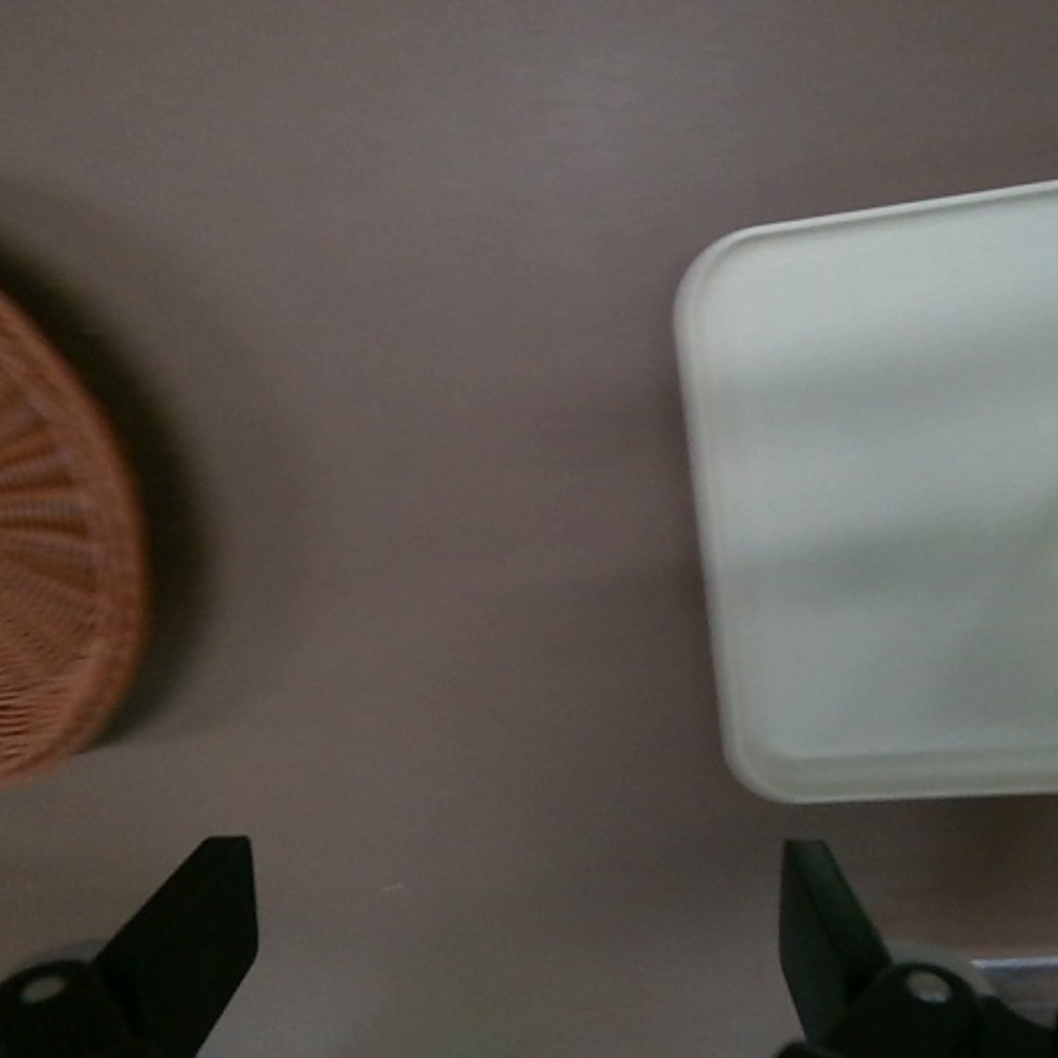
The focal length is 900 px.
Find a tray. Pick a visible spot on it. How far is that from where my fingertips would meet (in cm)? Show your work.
Where the fingertips would meet: at (525, 851), depth ≈ 16.3 cm
Tray: at (911, 379), depth ≈ 36.5 cm
Ahead = object depth - fingertip depth = 36.5 - 16.3 = 20.2 cm
Right of the fingertips ≈ 14.3 cm
Down from the fingertips ≈ -12.9 cm
Straight-line distance = √(ahead² + right² + down²) = √(20.2² + 14.3² + (-12.9)²) = 27.9 cm
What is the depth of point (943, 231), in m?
0.344
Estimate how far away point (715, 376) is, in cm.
37.6
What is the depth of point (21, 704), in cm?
48.0
